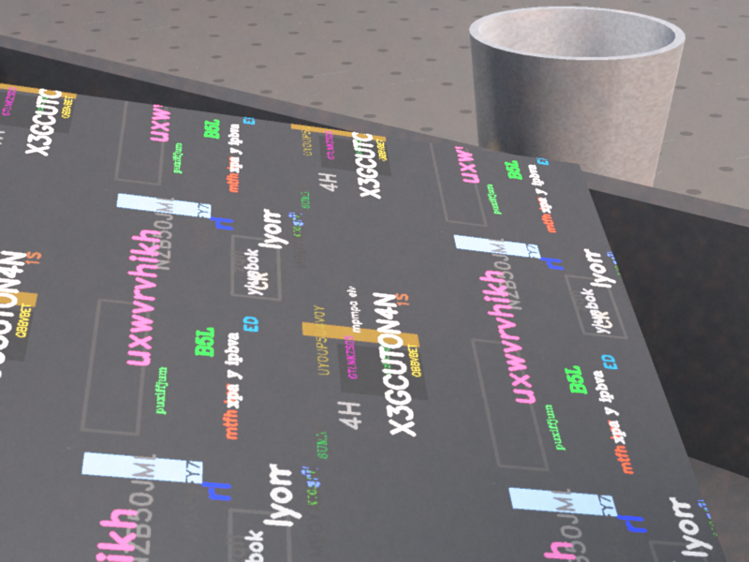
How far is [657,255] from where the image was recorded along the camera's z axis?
0.332 m

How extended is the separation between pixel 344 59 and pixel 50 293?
1.753 ft

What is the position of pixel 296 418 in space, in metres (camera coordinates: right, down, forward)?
(-0.013, 0.023, 0.206)

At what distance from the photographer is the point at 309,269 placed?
237mm

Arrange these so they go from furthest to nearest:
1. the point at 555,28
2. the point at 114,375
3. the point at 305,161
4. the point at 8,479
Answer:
the point at 555,28
the point at 305,161
the point at 114,375
the point at 8,479

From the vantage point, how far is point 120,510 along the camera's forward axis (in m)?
0.183

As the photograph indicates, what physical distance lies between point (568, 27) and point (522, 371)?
0.238 meters

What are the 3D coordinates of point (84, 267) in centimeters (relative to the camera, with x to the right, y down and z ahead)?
(-5.2, -0.2, 22.4)

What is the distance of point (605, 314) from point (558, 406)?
1.26 inches

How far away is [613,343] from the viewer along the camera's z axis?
0.786 feet

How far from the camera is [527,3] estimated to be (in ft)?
2.826

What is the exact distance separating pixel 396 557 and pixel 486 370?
0.160 ft

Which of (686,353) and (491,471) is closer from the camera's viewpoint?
(491,471)

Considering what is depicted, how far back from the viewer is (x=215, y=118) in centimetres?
27.1

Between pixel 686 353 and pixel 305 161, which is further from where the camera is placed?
pixel 686 353

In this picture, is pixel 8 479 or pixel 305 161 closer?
pixel 8 479

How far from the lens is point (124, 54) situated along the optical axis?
743mm

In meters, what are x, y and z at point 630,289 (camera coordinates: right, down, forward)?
(0.070, 0.002, 0.341)

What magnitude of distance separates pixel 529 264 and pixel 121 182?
84mm

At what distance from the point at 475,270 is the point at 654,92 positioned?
166 mm

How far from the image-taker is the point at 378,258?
0.803 ft

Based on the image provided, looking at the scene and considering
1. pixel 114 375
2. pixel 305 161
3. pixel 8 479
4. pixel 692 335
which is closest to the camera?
pixel 8 479

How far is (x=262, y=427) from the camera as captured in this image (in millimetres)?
202
